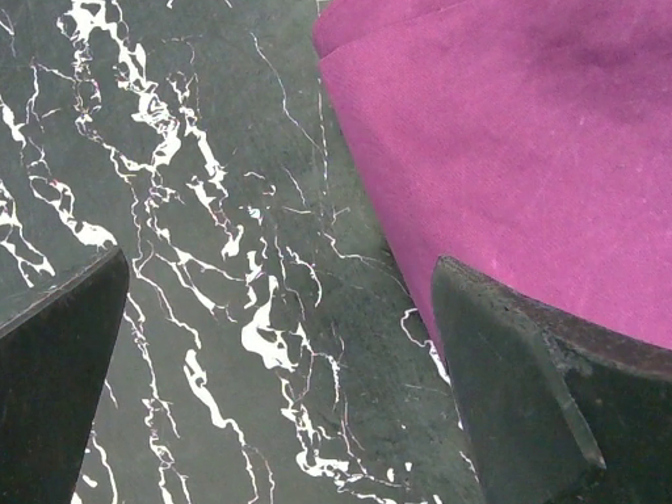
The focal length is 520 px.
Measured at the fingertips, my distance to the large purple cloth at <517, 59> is 148 mm.
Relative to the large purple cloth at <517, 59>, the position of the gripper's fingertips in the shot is lower.
